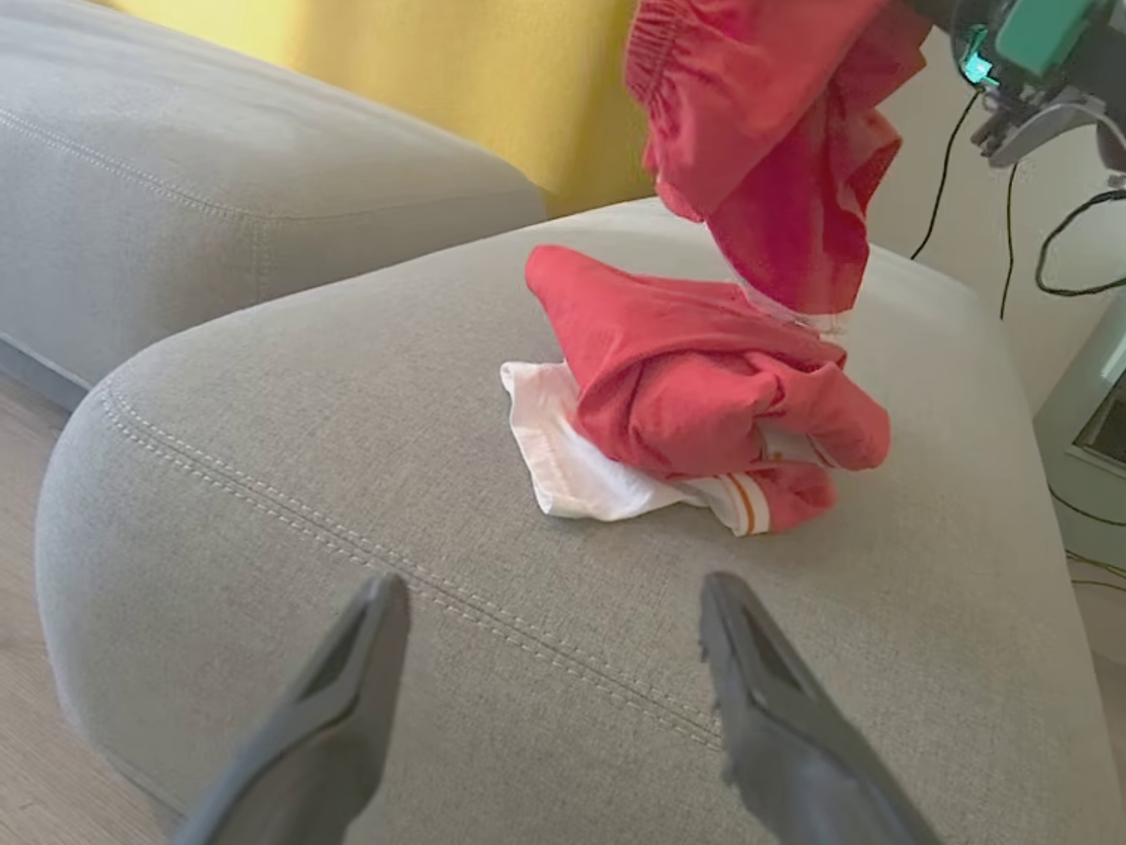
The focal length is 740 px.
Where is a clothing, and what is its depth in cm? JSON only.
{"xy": [702, 375], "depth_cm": 29.4}
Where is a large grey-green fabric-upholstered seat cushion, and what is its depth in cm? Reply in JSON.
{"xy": [287, 457], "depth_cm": 33.1}
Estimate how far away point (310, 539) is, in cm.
31.3
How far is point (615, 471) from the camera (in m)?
0.332
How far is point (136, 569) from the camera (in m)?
0.341
